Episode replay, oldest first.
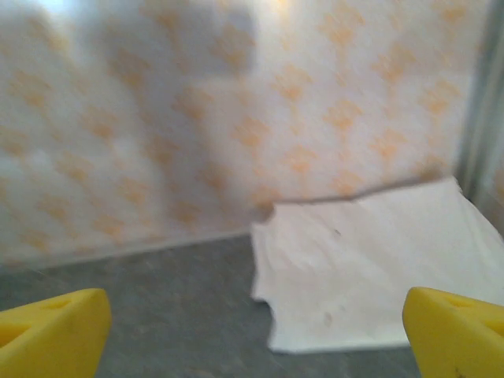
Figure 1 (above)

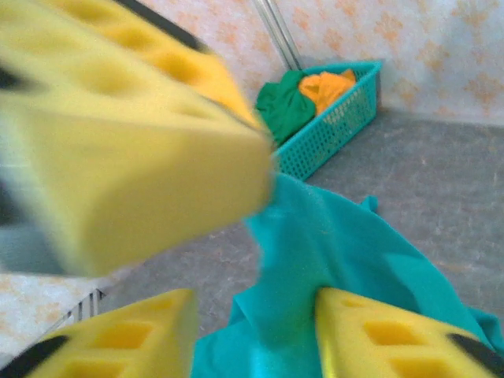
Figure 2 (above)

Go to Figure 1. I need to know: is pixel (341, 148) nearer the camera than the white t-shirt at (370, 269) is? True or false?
False.
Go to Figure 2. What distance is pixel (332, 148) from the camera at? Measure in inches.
Approximately 23.8 inches.
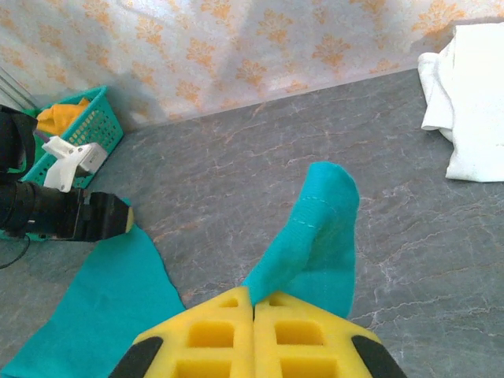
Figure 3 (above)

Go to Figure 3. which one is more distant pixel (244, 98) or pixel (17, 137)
Pixel (244, 98).
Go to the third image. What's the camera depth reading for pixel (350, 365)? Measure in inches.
Approximately 2.1 inches.
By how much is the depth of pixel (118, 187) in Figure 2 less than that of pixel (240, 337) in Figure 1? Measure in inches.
12.9 inches.
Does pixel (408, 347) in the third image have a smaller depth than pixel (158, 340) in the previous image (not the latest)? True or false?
False.
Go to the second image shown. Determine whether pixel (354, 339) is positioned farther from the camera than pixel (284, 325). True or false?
False.
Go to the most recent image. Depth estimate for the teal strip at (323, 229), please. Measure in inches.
Approximately 3.4 inches.
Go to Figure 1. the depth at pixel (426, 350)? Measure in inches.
Approximately 3.2 inches.
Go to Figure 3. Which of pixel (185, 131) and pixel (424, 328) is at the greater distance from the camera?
Pixel (185, 131).
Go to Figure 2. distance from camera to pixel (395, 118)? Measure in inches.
Approximately 23.7 inches.
